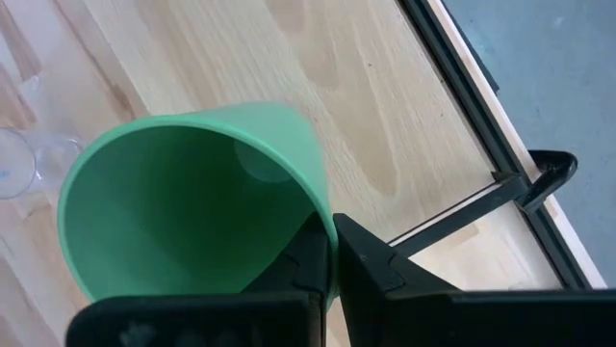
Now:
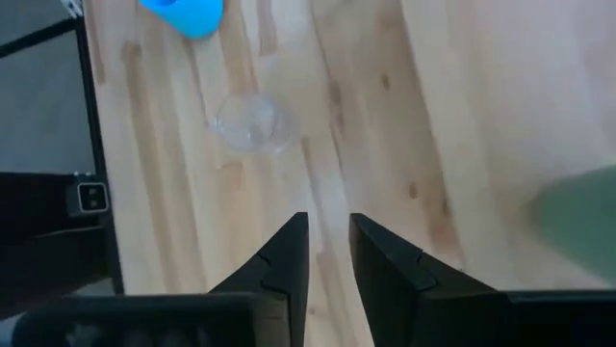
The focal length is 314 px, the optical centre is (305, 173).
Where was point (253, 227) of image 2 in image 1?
hidden
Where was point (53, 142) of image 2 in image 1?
out of view
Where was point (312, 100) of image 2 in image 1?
[99, 114]
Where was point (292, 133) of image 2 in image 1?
hidden
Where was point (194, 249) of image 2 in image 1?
[30, 312]
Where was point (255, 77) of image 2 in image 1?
[27, 106]
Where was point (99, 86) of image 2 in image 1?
out of view
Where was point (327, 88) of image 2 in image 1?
[111, 96]
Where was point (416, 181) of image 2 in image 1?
hidden
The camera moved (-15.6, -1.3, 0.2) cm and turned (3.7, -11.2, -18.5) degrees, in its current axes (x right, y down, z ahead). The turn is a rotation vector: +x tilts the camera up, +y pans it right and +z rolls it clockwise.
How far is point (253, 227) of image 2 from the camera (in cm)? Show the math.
Match in image 1: hidden, so can't triangulate
Estimated depth ≈ 44.3 cm
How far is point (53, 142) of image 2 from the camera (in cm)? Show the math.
Match in image 1: out of view, so can't triangulate
Estimated depth ≈ 152.5 cm
